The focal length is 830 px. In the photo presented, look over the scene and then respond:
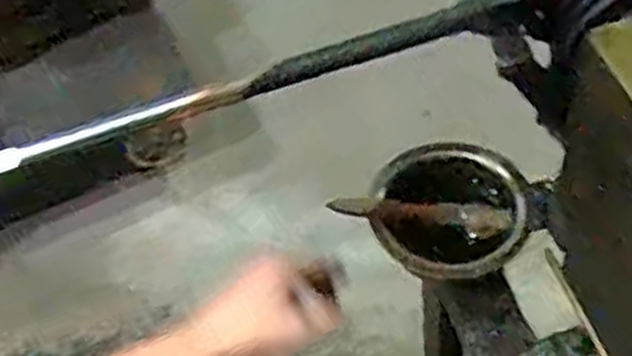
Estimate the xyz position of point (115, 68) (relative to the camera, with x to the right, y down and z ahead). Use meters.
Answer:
(-0.125, -0.068, 0.532)

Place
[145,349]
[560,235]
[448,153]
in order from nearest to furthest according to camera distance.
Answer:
[145,349], [560,235], [448,153]

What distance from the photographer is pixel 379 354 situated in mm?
1409

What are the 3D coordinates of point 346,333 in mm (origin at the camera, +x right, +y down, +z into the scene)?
(52, 265, 1414)

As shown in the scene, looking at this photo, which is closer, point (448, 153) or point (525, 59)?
point (525, 59)

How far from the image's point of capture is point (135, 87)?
559 millimetres

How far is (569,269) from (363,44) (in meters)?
0.24

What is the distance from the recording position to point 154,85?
22.26 inches

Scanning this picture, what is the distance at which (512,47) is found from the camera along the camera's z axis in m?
0.61

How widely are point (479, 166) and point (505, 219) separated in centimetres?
5.0

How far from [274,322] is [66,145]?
0.19 metres

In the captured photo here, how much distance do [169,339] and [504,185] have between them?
317 mm

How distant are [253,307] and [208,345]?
0.150ft

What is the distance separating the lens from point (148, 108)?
1.921ft

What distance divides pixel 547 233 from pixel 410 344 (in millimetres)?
792

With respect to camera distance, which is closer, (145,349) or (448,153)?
(145,349)

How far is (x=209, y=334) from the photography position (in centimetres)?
54.0

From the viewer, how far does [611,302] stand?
0.63m

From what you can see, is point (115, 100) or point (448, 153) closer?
point (115, 100)

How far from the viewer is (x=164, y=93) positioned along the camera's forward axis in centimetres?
57.6

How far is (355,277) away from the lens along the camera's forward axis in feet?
4.58

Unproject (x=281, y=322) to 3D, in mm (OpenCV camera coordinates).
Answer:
(-23, 96, 551)

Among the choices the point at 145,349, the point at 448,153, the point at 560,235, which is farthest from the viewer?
the point at 448,153
